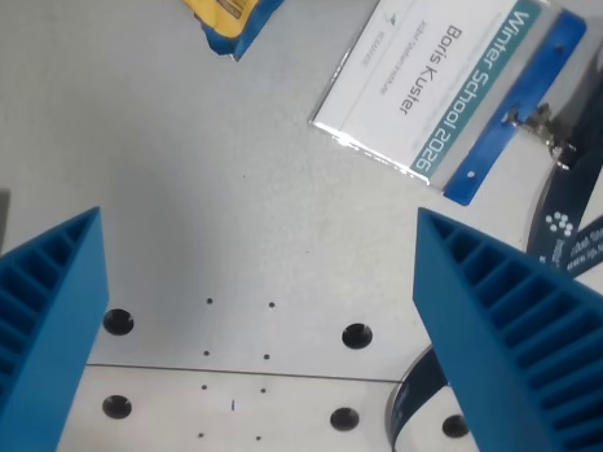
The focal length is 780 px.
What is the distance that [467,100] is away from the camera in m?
0.40

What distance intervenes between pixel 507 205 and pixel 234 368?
0.600ft

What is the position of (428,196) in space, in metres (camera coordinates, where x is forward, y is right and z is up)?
(0.425, 0.069, 0.016)

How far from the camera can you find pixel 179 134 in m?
0.40

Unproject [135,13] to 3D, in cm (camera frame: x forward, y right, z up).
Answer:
(37.6, -8.1, 10.3)

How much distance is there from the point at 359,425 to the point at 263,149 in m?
0.19

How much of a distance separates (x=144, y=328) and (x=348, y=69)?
0.620 feet

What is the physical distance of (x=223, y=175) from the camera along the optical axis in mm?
414

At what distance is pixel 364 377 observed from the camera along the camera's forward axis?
18.63 inches

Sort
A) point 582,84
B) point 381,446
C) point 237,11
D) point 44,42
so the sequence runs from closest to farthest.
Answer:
1. point 237,11
2. point 44,42
3. point 582,84
4. point 381,446

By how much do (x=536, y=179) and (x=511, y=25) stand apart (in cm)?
8.5

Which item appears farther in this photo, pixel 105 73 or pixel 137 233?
pixel 137 233

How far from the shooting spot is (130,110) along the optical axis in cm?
39.6

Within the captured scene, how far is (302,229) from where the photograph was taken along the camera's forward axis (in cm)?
43.0

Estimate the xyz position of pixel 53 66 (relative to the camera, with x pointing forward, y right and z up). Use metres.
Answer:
(0.384, -0.123, 0.079)

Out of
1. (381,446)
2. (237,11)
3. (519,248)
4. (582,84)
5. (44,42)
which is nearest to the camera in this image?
(237,11)

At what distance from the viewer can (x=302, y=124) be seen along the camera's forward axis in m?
0.41

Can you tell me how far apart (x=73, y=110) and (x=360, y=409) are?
246mm

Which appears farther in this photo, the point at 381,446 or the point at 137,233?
the point at 381,446

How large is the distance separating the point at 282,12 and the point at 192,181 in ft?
0.33

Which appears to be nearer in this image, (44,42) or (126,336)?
(44,42)

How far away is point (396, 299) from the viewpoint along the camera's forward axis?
45.2 centimetres

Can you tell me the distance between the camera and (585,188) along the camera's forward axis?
41.6cm
